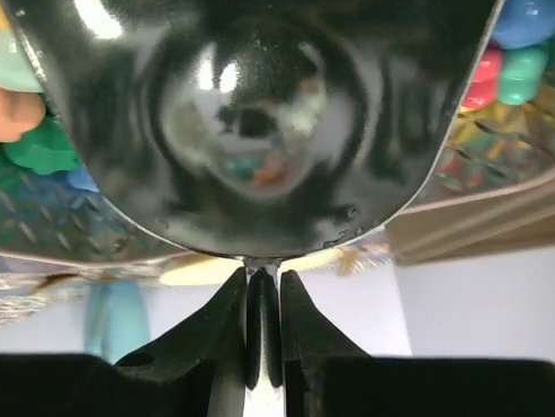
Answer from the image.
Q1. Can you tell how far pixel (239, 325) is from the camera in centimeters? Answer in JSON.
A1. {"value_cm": 9.4}

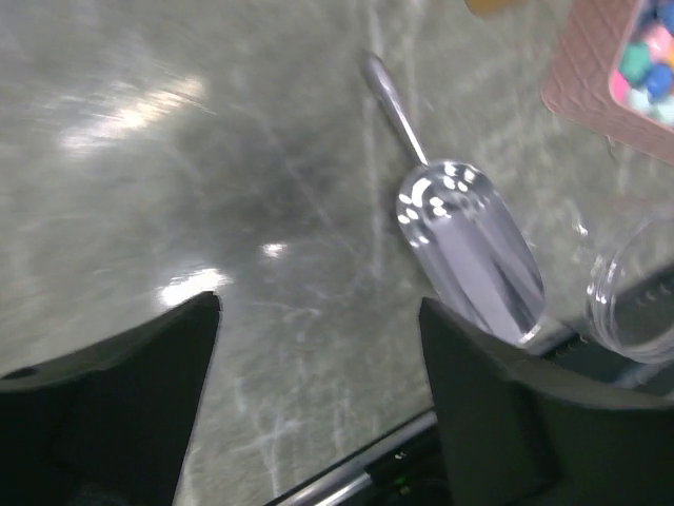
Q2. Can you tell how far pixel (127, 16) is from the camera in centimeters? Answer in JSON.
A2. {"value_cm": 19.6}

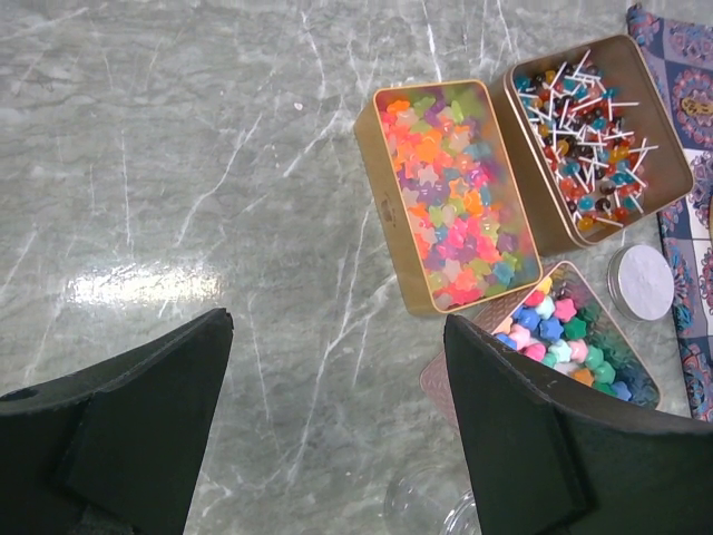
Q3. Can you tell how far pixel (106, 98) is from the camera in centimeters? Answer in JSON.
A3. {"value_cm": 33.1}

